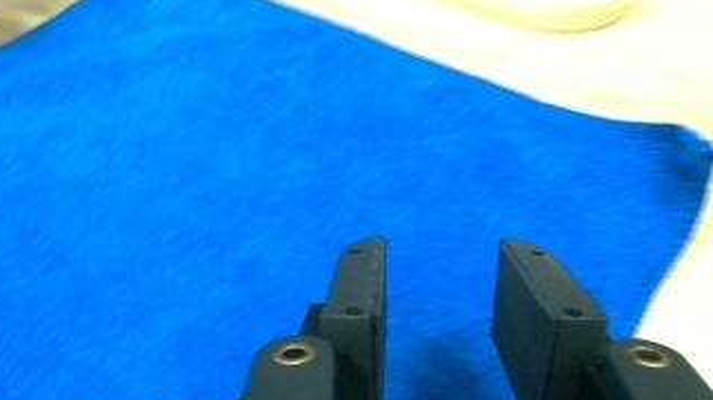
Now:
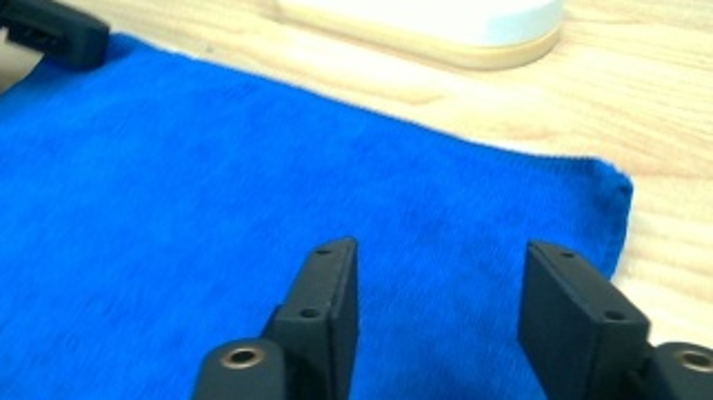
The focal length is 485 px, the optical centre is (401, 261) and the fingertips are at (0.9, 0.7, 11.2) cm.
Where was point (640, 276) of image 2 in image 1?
out of view
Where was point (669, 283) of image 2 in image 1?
out of view
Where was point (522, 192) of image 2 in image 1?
[595, 156]
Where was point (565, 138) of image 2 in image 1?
[644, 102]
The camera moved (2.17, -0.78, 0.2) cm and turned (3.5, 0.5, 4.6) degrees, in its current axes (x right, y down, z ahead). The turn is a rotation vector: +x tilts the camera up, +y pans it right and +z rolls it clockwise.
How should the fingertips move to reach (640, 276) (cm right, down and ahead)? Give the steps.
Same point in image 1: out of view, so can't triangulate
Depth by eye ≈ 14.8 cm
Right of the camera = (x - centre x) × depth / focal length = (640 - 401) × 14.8 / 485 = 7.3 cm
Down from the camera = (y - centre y) × depth / focal length = (276 - 261) × 14.8 / 485 = 0.5 cm
Offset = (right, down, depth) - fingertips = (7.3, 0.5, 14.8) - (0.9, 0.7, 11.2) = (6.4, -0.2, 3.6) cm
If I closed now, would that point be between the fingertips? no
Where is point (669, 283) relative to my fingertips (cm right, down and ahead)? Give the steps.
Same point in image 1: out of view, so can't triangulate
Depth by eye ≈ 14.6 cm
Right of the camera = (x - centre x) × depth / focal length = (669 - 401) × 14.6 / 485 = 8.1 cm
Down from the camera = (y - centre y) × depth / focal length = (283 - 261) × 14.6 / 485 = 0.7 cm
Offset = (right, down, depth) - fingertips = (8.1, 0.7, 14.6) - (0.9, 0.7, 11.2) = (7.2, 0.0, 3.4) cm
If I closed now, would that point be between the fingertips? no
